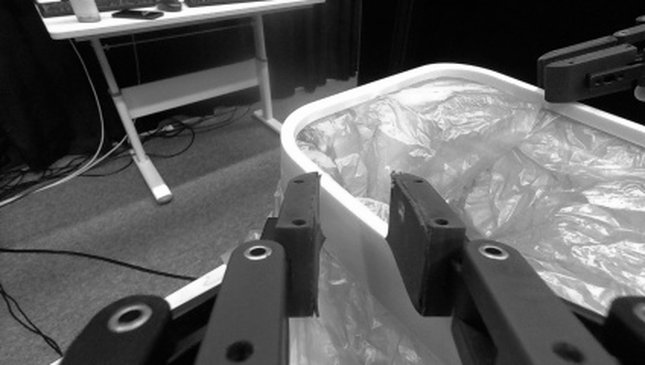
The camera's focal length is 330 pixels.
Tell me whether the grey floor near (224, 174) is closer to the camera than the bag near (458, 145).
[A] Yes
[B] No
B

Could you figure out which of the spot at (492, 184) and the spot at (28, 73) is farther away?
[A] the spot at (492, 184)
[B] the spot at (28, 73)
B

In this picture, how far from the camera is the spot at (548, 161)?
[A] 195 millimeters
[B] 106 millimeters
A

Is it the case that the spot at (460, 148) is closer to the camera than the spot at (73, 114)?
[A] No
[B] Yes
B

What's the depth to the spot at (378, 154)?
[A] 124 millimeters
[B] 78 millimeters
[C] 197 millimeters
C

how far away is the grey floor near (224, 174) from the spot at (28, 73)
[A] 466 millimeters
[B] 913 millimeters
B

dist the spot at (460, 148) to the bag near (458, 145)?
2 millimeters.

